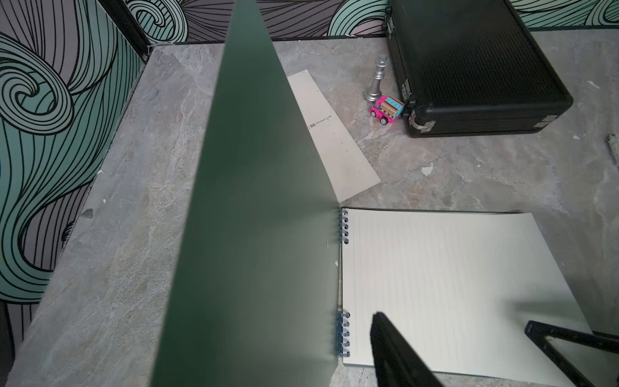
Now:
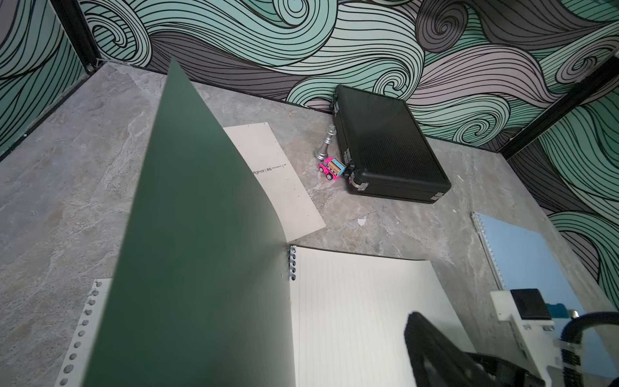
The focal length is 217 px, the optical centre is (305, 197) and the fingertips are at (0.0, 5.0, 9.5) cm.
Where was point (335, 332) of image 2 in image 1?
[395, 297]
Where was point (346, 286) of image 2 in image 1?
[408, 248]
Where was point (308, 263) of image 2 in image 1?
[362, 226]
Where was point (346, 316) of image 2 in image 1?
[408, 280]
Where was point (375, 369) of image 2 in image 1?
[445, 337]
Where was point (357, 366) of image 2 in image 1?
[423, 333]
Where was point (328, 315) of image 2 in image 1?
[386, 280]
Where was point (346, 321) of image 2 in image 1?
[409, 286]
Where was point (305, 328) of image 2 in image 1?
[360, 294]
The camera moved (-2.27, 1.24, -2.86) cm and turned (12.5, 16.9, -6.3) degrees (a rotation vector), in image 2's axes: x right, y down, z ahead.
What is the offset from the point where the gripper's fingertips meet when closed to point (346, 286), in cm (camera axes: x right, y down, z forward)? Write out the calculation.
In image 1: (408, 248)
Lens distortion: small, but non-square pixels can throw off triangulation
Depth ≈ 33.0 cm
Right of the camera ≈ 6.2 cm
Down from the camera ≈ 12.7 cm
Offset = (right, down, depth) − fingertips = (6.2, 12.7, 33.0) − (0.0, 5.0, 9.5) = (6.2, 7.7, 23.5) cm
Between the fingers? no
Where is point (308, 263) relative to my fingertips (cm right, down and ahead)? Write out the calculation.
In image 1: (362, 226)
Lens distortion: small
Corrected for the turn = (362, 226) rotated by (-12.5, -16.9, 6.3) degrees = (292, 278)
Parallax in x = 292 − 308 = -16 px
Pixels from centre = 292 − 305 = -13 px
Depth = (focal length × move right − pixels from centre × move ahead) ÷ parallax = (217 × (-2.27) − (-13) × (-2.86)) ÷ (-16) = (-492.59 − 37.18) ÷ (-16) = -529.77 ÷ (-16) = 33.1 cm
Right of the camera ≈ 0.4 cm
Down from the camera ≈ 9.4 cm
Offset = (right, down, depth) − fingertips = (0.4, 9.4, 33.1) − (0.0, 5.0, 9.5) = (0.4, 4.4, 23.6) cm
Between the fingers? no
